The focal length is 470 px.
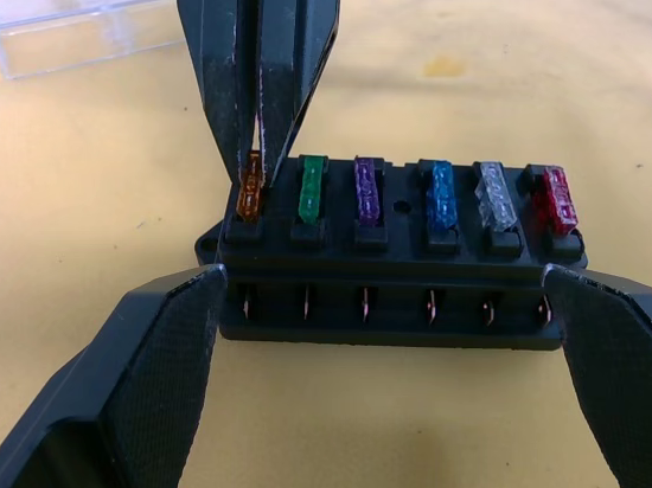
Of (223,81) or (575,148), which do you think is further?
(575,148)

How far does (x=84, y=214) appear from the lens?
15.5 cm

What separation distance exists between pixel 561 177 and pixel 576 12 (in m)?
0.19

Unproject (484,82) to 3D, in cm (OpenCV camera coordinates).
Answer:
(7.0, -7.2, 20.4)

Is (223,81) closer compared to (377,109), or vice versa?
(223,81)

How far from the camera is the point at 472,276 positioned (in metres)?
0.12

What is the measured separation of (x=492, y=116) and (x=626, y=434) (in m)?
0.14

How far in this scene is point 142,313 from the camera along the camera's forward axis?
0.07 meters

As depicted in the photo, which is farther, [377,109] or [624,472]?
[377,109]

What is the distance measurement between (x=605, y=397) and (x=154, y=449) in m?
0.07

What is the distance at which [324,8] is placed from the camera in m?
0.10

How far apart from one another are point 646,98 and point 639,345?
17.7cm

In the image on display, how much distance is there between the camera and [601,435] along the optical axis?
7.7cm

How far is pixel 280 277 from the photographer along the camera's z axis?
117mm

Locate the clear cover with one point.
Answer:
[74, 13]

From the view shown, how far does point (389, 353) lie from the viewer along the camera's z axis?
12.8cm

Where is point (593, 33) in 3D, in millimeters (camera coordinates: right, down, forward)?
(138, -109, 235)

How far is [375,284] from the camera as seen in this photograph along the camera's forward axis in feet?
0.39
